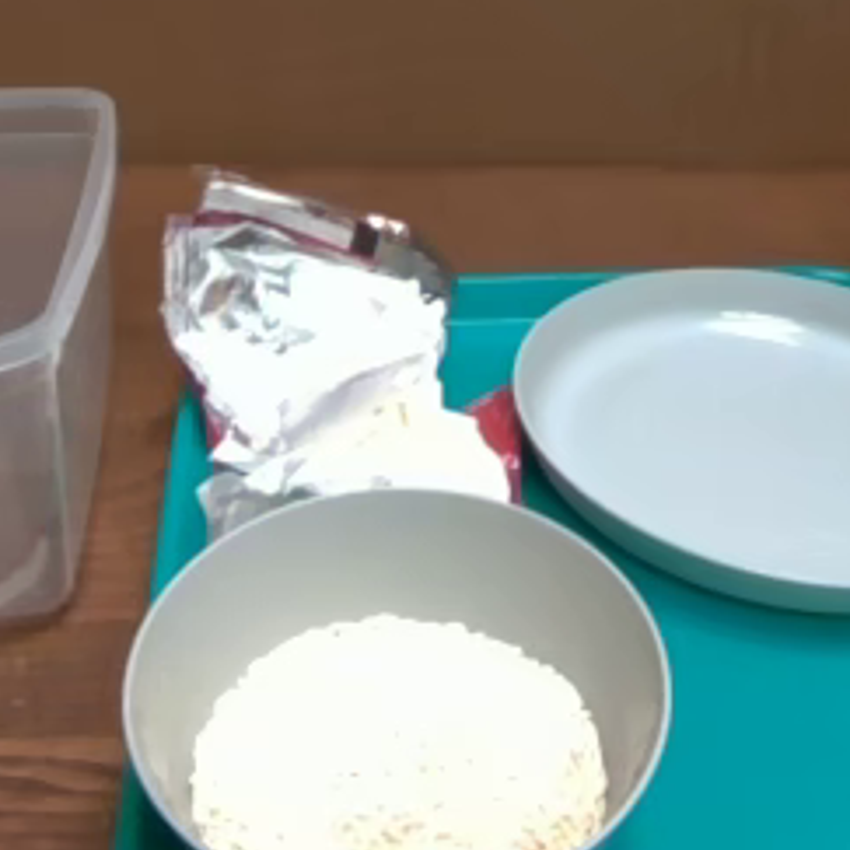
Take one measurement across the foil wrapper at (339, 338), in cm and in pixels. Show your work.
Actual size ≈ 8.7 cm
Opposite edges: (188, 370), (445, 317)
Apparent size = √((445 − 188)² + (370 − 317)²) = 262 px
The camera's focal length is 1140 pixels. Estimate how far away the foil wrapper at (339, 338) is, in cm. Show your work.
Distance from the camera = focal length × actual size / apparent size = 1140 × 8.7 / 262 = 37.9 cm
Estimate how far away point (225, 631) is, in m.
0.282
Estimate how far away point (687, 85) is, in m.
0.611
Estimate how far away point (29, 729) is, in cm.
29.2
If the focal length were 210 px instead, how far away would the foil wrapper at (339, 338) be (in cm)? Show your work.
Distance from the camera = focal length × actual size / apparent size = 210 × 8.7 / 262 = 7.0 cm
